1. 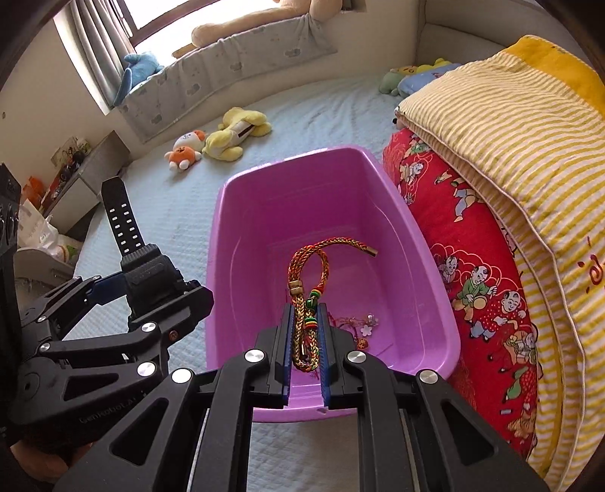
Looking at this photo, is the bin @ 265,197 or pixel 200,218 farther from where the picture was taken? The more distant is pixel 200,218.
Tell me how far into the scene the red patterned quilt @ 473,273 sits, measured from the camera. 20 centimeters from the camera.
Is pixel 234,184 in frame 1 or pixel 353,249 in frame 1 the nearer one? Should be pixel 234,184 in frame 1.
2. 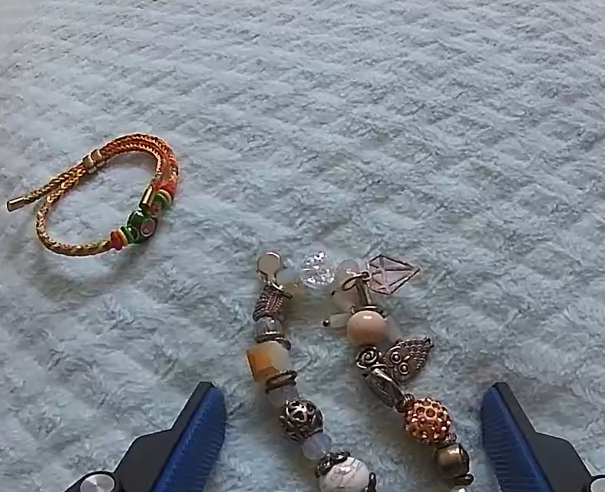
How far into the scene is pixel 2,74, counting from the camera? I'd say 23 centimeters.
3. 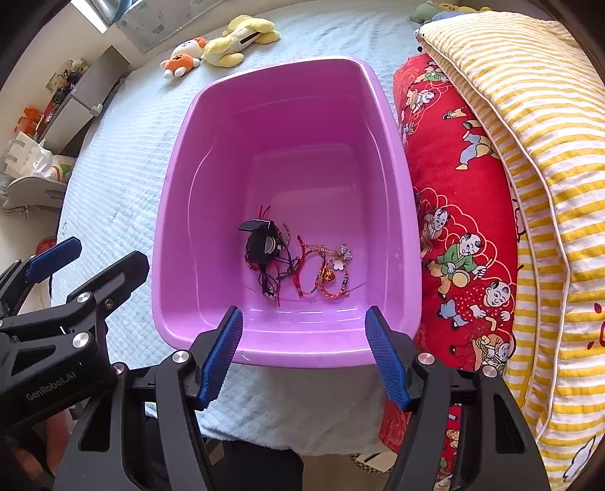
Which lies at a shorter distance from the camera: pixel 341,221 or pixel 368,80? Pixel 368,80, it seems.
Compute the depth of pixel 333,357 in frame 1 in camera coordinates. The camera is 8 centimeters from pixel 333,357 in frame 1.
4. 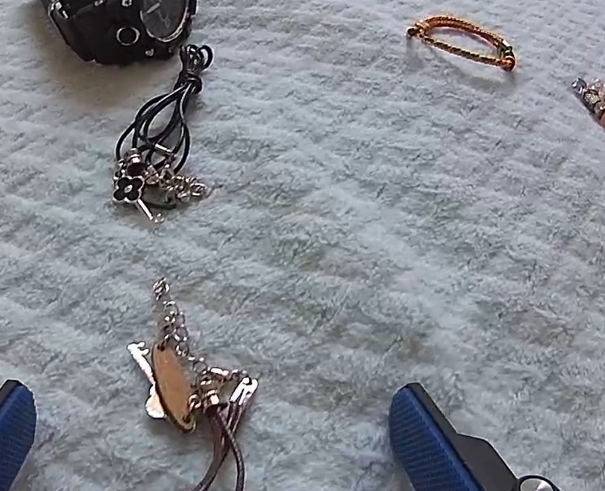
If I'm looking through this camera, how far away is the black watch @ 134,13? 19 centimeters, roughly.
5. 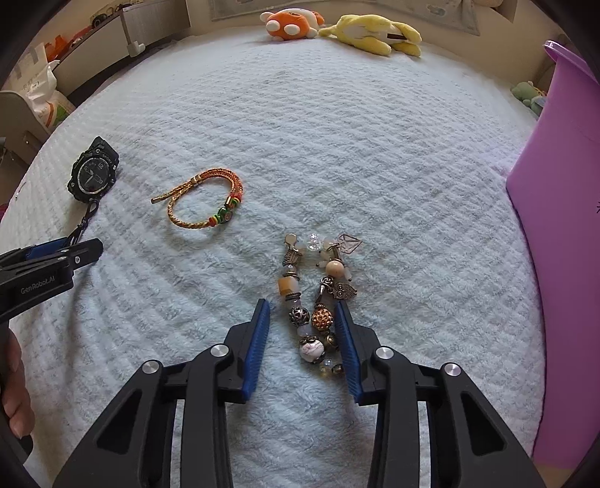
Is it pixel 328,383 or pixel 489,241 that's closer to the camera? Pixel 328,383 is nearer the lens.
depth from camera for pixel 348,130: That's 18 centimeters.
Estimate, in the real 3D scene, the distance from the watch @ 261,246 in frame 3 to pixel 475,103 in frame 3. Around 33 centimeters.
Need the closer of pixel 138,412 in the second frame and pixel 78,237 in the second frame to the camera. Going with pixel 138,412 in the second frame.
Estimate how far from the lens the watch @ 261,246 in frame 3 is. Roughly 34 centimeters from the viewpoint.
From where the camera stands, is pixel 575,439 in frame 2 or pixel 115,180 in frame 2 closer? Pixel 575,439 in frame 2.
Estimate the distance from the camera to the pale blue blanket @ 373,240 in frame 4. The pale blue blanket @ 373,240 in frame 4 sits about 15 centimeters away.
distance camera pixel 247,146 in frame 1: 74 centimeters or so.
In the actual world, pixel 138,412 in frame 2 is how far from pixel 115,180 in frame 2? I'd say 8 centimeters.
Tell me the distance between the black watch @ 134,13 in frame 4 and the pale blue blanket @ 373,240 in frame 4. Around 14 centimeters, point to point.
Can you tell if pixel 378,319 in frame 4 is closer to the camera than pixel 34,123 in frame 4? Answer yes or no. yes
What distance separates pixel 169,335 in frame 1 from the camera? Close to 9 centimeters.
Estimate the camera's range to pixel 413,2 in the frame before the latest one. I'd say 26 centimeters.
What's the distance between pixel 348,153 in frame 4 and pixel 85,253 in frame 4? Just about 10 centimeters.
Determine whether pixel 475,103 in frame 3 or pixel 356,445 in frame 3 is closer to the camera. Pixel 475,103 in frame 3 is closer to the camera.
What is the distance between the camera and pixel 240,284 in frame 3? 37 centimeters or so.
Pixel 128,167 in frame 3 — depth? Estimated at 50 centimeters.
